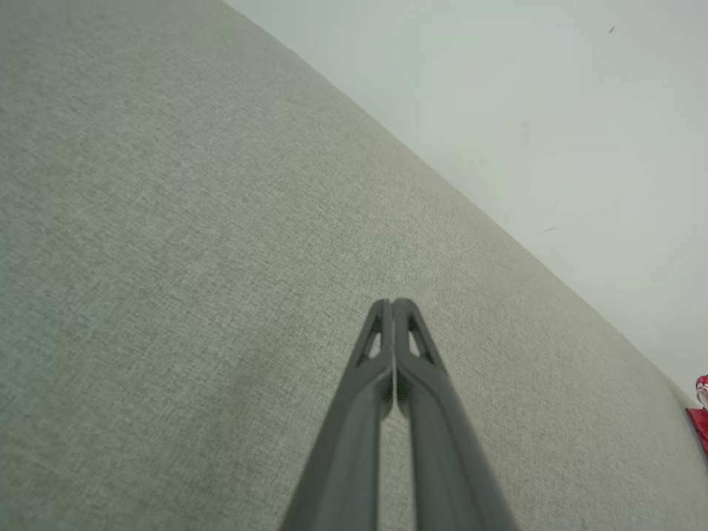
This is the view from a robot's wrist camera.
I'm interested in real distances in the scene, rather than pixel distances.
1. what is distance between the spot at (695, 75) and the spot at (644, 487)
0.529m
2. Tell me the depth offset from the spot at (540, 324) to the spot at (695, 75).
0.128m
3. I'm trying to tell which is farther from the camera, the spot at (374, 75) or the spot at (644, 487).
the spot at (374, 75)
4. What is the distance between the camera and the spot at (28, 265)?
0.132m
